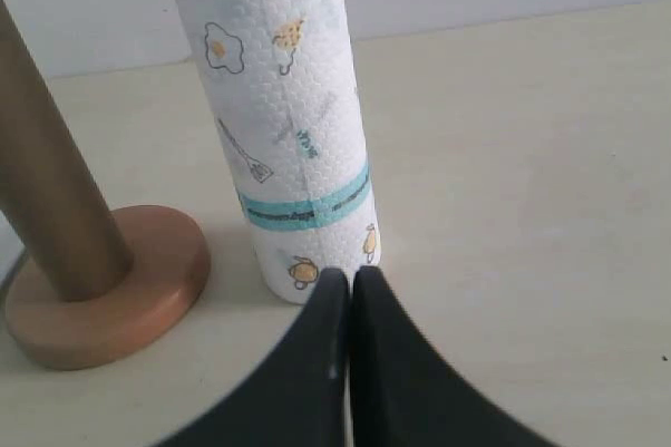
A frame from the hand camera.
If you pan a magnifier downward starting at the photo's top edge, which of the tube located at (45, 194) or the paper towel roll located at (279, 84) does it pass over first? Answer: The paper towel roll.
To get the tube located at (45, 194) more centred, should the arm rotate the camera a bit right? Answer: No.
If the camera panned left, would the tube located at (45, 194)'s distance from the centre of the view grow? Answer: No.
